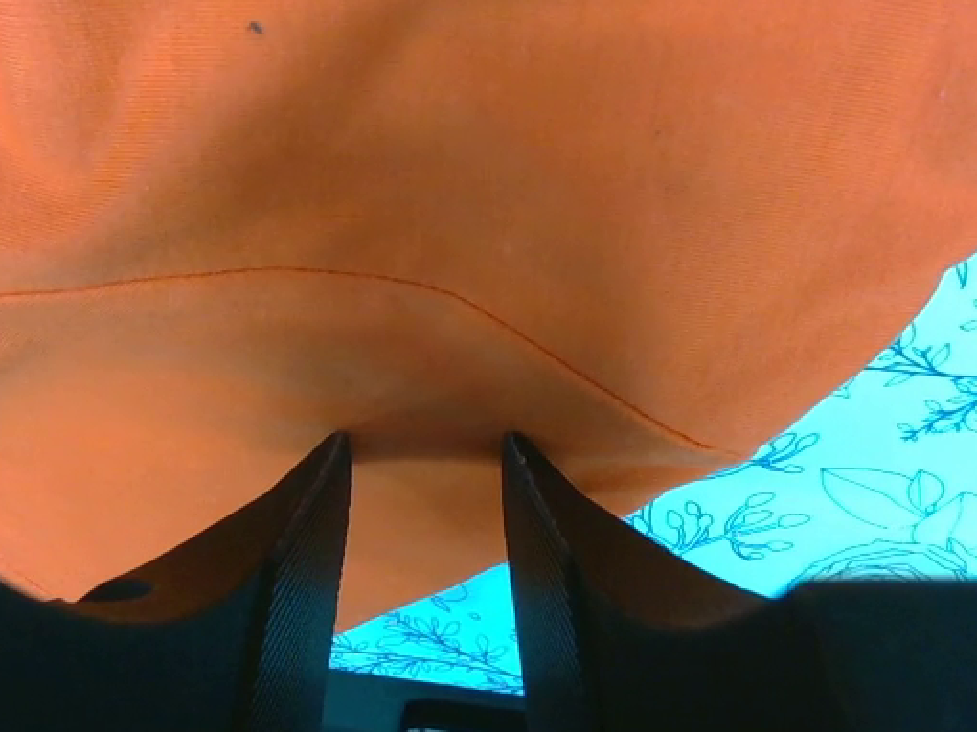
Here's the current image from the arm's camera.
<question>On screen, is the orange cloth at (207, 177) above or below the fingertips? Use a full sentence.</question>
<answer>The orange cloth at (207, 177) appears above the fingertips in the picture.</answer>
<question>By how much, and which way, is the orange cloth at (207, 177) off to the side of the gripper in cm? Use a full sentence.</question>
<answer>The off-center distance of the orange cloth from the gripper centerline is 3.2 cm left.</answer>
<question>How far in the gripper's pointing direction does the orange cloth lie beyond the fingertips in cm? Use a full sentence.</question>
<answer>Along the gripper's pointing direction, the orange cloth lies ahead of the fingertips by 1.1 cm.</answer>
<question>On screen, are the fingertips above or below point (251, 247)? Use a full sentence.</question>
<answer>In the shot, the fingertips are below point (251, 247).</answer>
